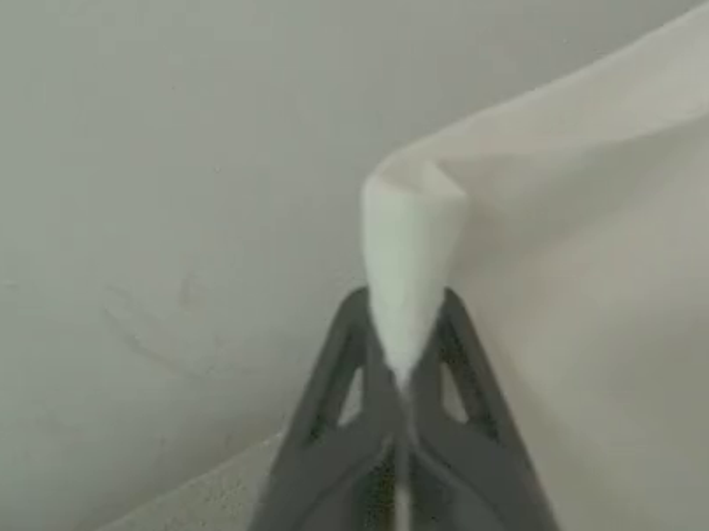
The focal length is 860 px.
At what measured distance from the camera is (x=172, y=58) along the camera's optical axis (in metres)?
0.39

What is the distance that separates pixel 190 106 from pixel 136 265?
0.09m

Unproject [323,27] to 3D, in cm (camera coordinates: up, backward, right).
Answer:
(11.1, -39.9, -1.5)

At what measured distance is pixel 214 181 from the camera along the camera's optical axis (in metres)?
0.43

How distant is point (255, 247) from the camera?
0.46m

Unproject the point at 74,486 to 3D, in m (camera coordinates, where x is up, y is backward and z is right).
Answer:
(-0.118, -0.474, -0.149)

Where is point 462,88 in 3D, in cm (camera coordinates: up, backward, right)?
(9.1, -43.6, 5.5)

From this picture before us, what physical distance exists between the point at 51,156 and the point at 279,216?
0.11m

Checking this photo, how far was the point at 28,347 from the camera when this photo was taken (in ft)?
1.48

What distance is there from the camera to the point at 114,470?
0.48 meters

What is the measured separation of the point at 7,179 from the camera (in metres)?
0.40

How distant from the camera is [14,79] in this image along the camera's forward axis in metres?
0.37

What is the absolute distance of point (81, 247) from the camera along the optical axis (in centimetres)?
42.9

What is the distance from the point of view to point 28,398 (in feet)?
1.54

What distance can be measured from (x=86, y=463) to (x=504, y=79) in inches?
12.15

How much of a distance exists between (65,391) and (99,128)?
15.5cm
